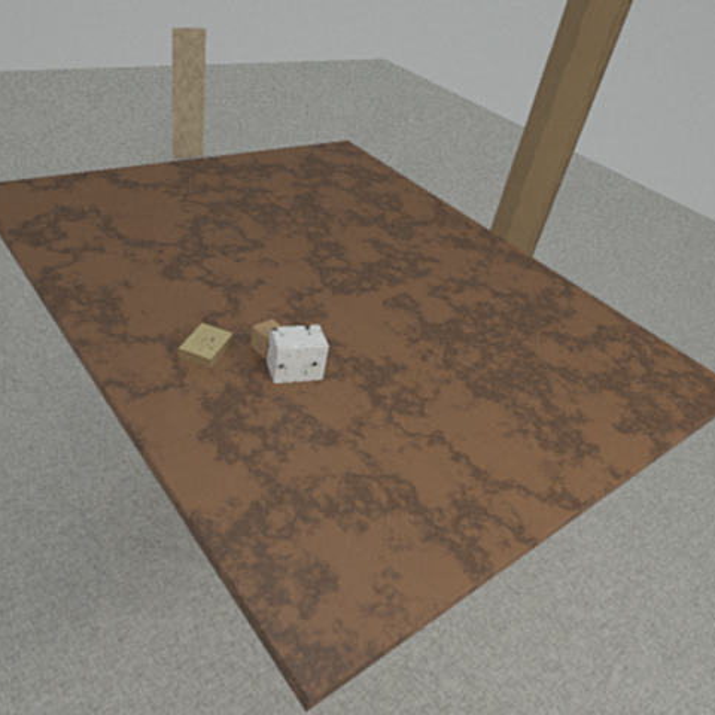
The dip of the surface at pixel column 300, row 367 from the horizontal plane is 90°.
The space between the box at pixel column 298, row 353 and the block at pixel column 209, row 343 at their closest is 77mm.
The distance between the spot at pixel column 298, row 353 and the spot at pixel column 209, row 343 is 169mm.
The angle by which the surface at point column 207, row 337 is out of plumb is 88°.
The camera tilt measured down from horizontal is 38°.
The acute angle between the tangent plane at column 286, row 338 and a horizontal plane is 0°.
